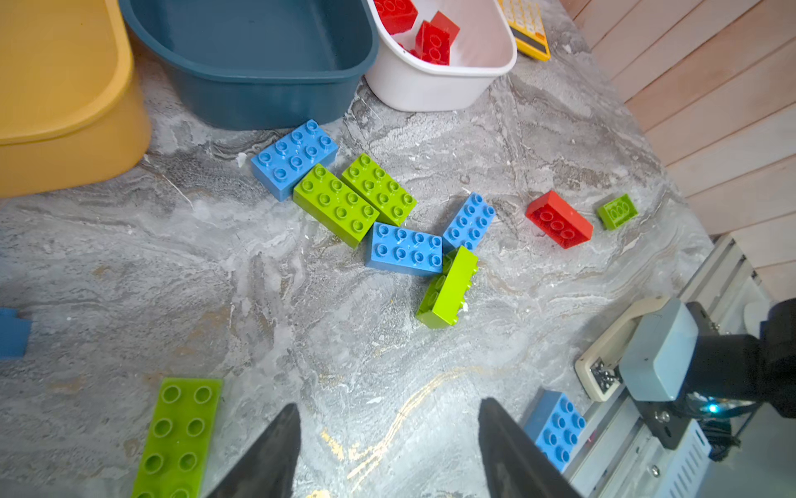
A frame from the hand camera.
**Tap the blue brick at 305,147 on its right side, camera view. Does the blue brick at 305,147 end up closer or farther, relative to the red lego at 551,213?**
farther

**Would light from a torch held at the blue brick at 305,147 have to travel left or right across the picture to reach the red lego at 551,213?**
right

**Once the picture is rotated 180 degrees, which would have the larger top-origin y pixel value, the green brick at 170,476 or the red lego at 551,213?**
the red lego

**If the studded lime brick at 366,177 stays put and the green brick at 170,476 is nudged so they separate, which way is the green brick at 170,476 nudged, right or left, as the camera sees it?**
left

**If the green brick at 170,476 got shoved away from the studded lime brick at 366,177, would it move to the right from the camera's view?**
no

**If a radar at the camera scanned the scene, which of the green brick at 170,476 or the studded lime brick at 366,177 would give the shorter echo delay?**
the green brick

